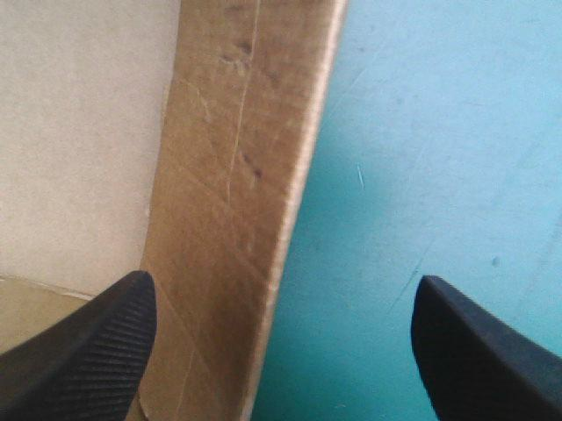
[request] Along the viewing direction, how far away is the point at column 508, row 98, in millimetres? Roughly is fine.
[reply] 199
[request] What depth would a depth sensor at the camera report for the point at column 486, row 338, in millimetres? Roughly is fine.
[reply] 86
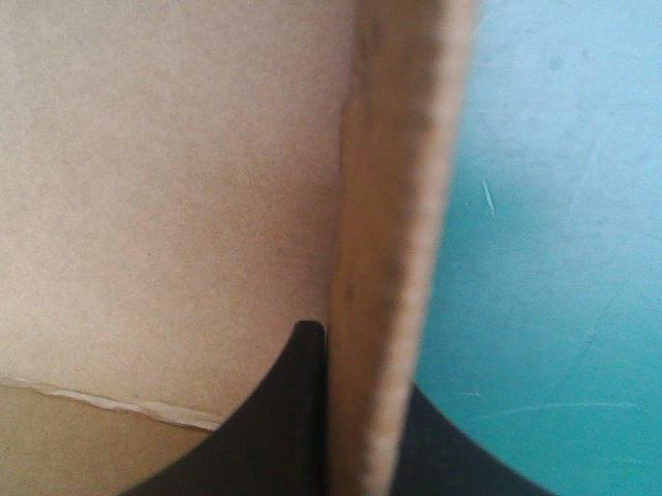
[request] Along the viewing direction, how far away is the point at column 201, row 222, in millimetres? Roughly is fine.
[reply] 155
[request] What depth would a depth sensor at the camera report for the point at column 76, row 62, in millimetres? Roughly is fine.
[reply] 145
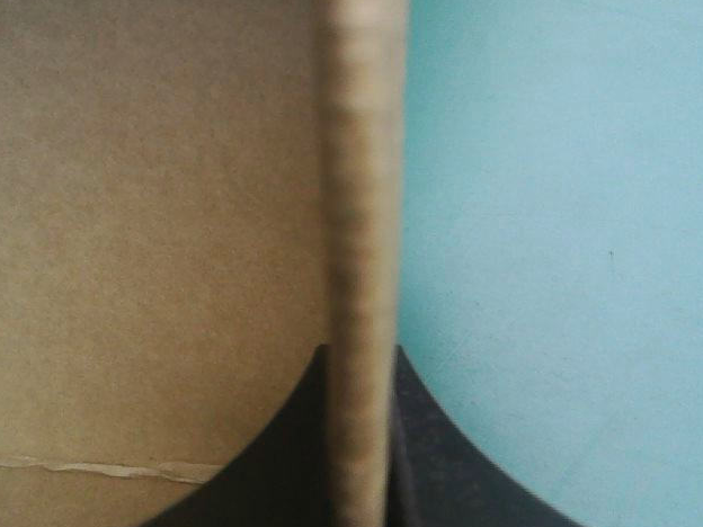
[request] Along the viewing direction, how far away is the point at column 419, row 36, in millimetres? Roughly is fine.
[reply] 381
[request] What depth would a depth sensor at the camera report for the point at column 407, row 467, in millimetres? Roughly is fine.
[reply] 76
